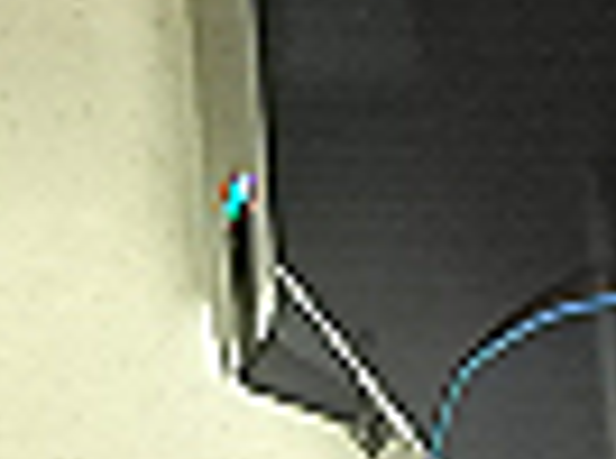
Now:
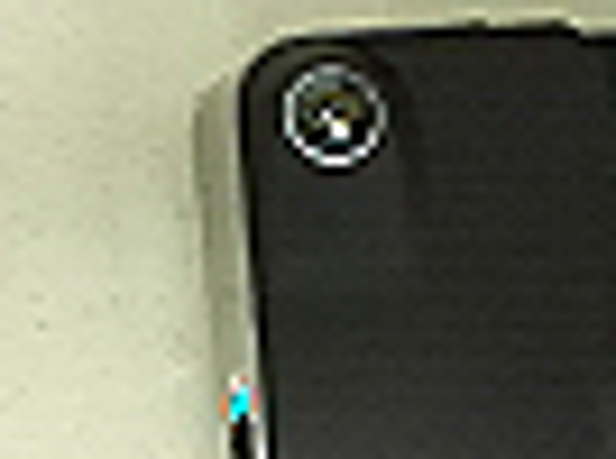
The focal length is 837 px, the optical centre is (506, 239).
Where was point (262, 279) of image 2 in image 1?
[267, 65]
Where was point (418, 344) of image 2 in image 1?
[419, 141]
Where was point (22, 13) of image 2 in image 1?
out of view
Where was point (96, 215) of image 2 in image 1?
[68, 18]
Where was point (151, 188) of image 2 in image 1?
out of view
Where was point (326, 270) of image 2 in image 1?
[331, 62]
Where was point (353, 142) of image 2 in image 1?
out of view
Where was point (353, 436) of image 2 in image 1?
[354, 223]
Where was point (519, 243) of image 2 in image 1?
[520, 52]
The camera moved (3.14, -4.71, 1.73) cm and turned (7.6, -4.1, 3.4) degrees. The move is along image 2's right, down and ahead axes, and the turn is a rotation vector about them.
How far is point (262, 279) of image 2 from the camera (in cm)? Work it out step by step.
Match in image 1: (267, 65)
Lens distortion: small
Without the rotation = (267, 65) rotated by (-7.6, 4.1, -3.4) degrees = (328, 193)
Parallax in y = 193 - 279 = -86 px
Pixels from centre = 193 - 239 = -46 px
Depth = (focal length * move down - pixels from centre * move ahead) / parallax = (837 * (-4.71) - (-46) * 1.73) / (-86) = (-3942.27 - (-79.58)) / (-86) = -3862.69 / (-86) = 44.9 cm
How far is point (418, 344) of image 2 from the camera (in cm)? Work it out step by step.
Match in image 1: (419, 141)
Lens distortion: small
Without the rotation = (419, 141) rotated by (-7.6, 4.1, -3.4) degrees = (477, 256)
Parallax in y = 256 - 344 = -88 px
Pixels from centre = 256 - 239 = 17 px
Depth = (focal length * move down - pixels from centre * move ahead) / parallax = (837 * (-4.71) - 17 * 1.73) / (-88) = (-3942.27 - 29.41) / (-88) = -3971.68 / (-88) = 45.1 cm
